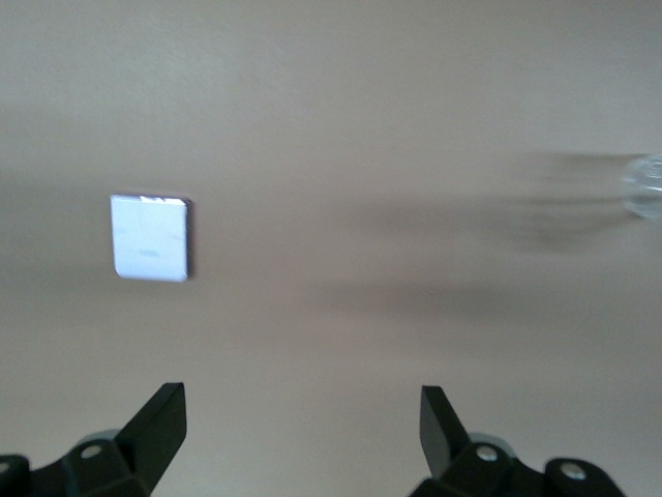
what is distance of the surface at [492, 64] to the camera 37.5 centimeters
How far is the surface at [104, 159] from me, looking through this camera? 40.3 centimeters
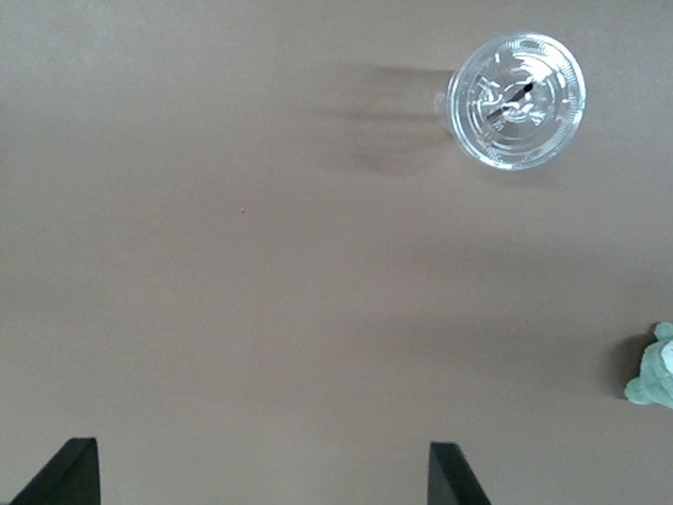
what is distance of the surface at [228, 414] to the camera 62.0 centimeters
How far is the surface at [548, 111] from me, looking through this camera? 41.7 centimeters
